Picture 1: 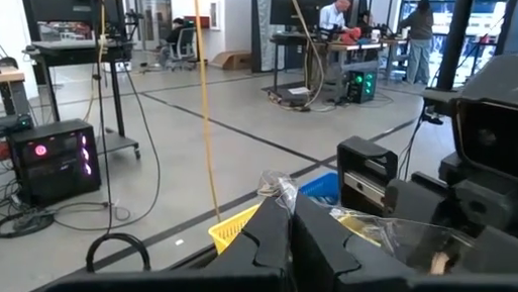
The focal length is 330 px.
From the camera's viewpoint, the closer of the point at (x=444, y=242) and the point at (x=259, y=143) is the point at (x=444, y=242).
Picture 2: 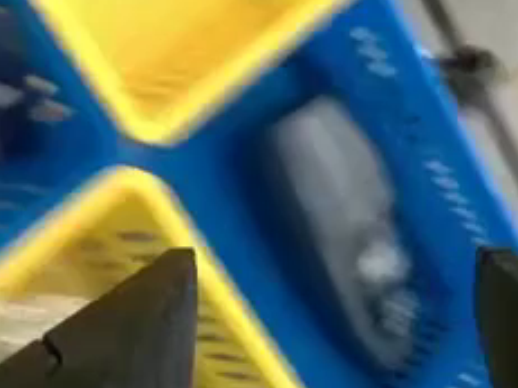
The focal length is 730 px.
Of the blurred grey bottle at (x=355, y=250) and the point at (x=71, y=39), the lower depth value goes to the point at (x=71, y=39).
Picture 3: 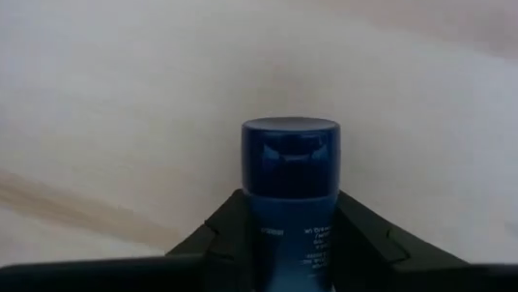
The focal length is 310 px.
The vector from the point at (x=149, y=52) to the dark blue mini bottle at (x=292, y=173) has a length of 0.06 m.
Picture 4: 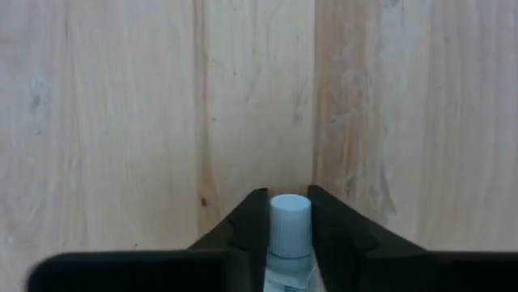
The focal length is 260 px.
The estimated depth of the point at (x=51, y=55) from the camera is 0.08 m.
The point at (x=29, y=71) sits 0.08 m from the camera.
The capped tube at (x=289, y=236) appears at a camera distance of 0.09 m.
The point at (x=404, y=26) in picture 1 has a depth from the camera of 5.15 m.
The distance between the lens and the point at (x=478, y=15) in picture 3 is 0.10 m.
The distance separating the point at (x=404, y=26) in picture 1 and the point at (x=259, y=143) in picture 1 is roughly 3.53 m.
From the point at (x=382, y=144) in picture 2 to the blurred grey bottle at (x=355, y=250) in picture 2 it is 0.05 m.
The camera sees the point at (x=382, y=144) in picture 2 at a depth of 0.27 m.
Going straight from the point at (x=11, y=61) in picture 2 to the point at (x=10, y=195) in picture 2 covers 0.03 m.
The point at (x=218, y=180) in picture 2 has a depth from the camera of 0.25 m.
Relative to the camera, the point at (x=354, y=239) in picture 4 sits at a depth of 0.06 m.
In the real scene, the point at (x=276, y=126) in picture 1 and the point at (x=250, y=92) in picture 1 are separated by 1.64 m, point to point.
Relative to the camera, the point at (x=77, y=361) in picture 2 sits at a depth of 0.07 m.
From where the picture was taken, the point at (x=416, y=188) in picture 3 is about 0.11 m away.
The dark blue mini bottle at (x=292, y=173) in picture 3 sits 0.08 m from the camera.
